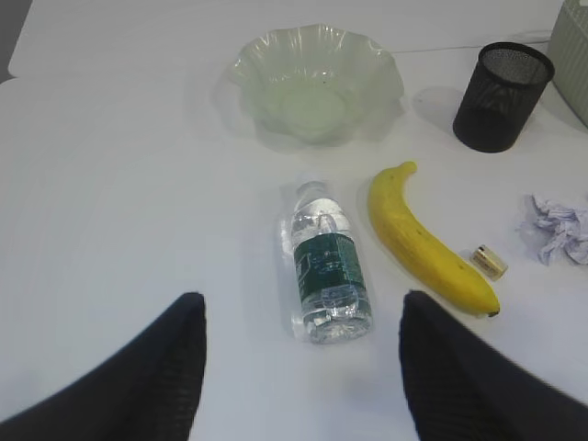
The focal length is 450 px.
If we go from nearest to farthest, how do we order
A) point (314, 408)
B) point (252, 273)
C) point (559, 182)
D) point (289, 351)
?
point (314, 408)
point (289, 351)
point (252, 273)
point (559, 182)

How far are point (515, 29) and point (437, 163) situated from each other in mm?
346

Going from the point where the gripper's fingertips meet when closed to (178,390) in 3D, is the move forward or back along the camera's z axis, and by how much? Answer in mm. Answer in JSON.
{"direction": "back", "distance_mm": 24}

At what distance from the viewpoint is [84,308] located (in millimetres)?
428

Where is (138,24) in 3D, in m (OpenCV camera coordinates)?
(-0.246, -0.286, 0.718)

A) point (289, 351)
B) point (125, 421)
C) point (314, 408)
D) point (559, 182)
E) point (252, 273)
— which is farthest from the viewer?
point (559, 182)

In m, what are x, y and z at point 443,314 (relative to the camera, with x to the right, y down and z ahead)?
(0.034, 0.025, 0.104)

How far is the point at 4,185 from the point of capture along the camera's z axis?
514mm

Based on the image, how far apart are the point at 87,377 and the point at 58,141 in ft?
1.81

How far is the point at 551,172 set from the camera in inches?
21.48

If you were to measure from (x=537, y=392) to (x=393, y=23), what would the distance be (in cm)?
74.9

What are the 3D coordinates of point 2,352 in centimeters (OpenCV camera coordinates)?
(-25.7, 12.9, 40.1)

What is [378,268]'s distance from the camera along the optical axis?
0.46m

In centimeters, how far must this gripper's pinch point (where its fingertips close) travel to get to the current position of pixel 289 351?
30.3

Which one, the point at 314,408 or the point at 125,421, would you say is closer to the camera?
the point at 125,421

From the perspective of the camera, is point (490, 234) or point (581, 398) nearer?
point (581, 398)

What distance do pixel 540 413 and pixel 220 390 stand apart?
355mm

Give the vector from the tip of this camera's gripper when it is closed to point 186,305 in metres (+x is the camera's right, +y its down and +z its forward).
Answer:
(-0.028, -0.008, -0.013)

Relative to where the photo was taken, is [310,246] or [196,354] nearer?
[196,354]

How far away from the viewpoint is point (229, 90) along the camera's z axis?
0.62 meters

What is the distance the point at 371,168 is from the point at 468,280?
0.18 meters

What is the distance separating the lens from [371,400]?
1.255ft

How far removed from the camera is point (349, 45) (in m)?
0.63

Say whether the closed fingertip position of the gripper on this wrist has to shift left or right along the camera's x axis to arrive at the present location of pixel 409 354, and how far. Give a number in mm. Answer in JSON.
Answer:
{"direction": "right", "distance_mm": 26}

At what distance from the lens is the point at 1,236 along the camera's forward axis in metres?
0.47

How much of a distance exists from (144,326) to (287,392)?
0.14 meters

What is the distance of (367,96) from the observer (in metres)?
0.61
